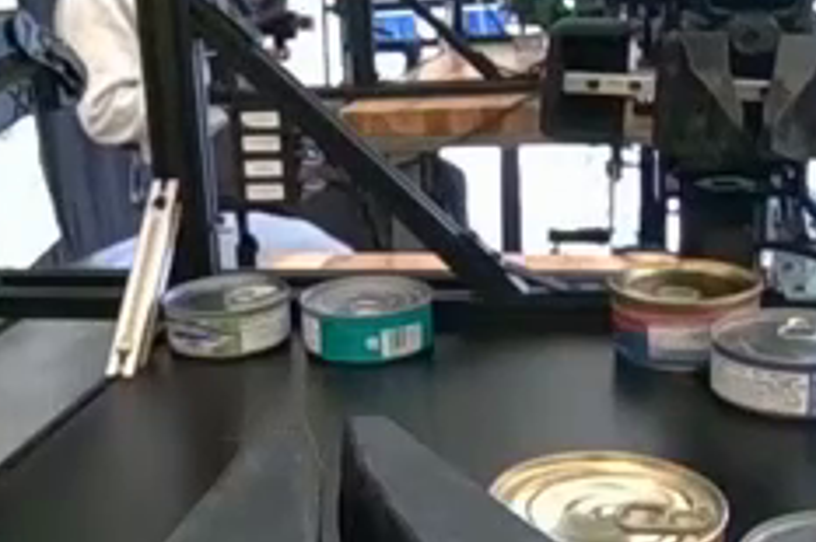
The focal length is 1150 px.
- To grasp the gold-lidded tin near (677, 295), what opening width is needed? Tell me briefly.
- To grasp the gold-lidded tin near (677, 295), the gripper must open about 0.070m.
- What's the distance from my viewpoint to the gold-lidded tin near (677, 295)? Tell me briefly.
- The gold-lidded tin near (677, 295) lies at roughly 0.677m from the camera.
- what is distance of the blue-label can near (793, 354) to the camera
Tell me briefly.
- The blue-label can near (793, 354) has a depth from the camera of 0.596m.
